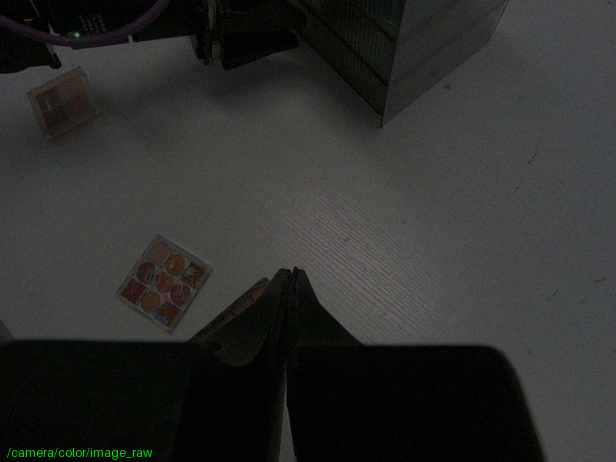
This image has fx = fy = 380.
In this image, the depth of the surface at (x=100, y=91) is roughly 0.43 metres.
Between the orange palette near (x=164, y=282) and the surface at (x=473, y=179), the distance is 0.31 metres.
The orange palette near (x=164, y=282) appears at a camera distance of 0.35 metres.
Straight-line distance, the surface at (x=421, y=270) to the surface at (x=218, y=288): 0.19 metres.
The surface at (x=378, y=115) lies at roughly 0.39 metres from the camera.
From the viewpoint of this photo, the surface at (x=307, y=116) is 0.40 metres away.
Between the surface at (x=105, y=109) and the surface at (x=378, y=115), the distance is 0.30 metres.
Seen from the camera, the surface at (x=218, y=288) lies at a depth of 0.35 metres.
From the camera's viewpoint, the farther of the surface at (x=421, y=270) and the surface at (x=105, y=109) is the surface at (x=105, y=109).
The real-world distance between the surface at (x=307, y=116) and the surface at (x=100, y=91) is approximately 0.24 metres.
